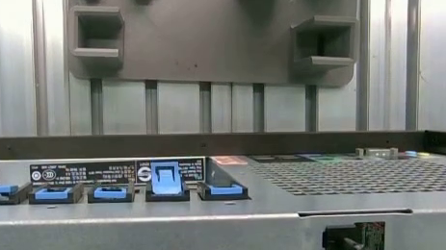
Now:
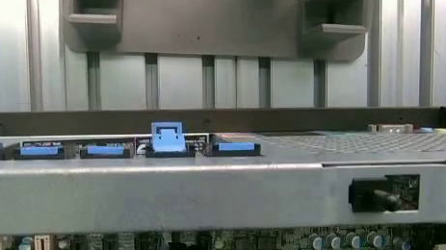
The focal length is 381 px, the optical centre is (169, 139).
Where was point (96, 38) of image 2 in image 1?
[99, 67]
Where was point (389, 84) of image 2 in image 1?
[377, 104]
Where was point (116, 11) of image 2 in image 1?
[117, 42]
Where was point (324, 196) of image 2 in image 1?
[300, 241]
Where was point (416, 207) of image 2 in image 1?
out of view
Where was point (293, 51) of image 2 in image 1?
[285, 77]
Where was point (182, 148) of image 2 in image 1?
[178, 191]
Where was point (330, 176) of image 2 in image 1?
[306, 224]
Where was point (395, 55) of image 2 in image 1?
[383, 80]
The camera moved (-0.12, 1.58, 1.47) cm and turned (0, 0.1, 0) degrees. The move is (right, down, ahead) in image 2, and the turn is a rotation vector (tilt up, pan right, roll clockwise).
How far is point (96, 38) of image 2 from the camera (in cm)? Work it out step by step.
Same point in image 1: (99, 67)
Lens distortion: small
Without the rotation = (99, 67) rotated by (0, -0.1, 0) degrees = (98, 67)
Parallax in y = 67 - 38 = 29 px
Pixels from centre = 67 - 139 = -72 px
Depth = (focal length * move down - pixels from centre * move ahead) / parallax = (381 * 1.58 - (-72) * 1.47) / 29 = (601.98 - (-105.84)) / 29 = 707.82 / 29 = 24.4 cm
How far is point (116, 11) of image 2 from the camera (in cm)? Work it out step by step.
Same point in image 1: (117, 42)
Lens distortion: small
Without the rotation = (117, 42) rotated by (0, -0.1, 0) degrees = (116, 42)
Parallax in y = 42 - 11 = 31 px
Pixels from centre = 42 - 139 = -97 px
Depth = (focal length * move down - pixels from centre * move ahead) / parallax = (381 * 1.58 - (-97) * 1.47) / 31 = (601.98 - (-142.59)) / 31 = 744.57 / 31 = 24.0 cm
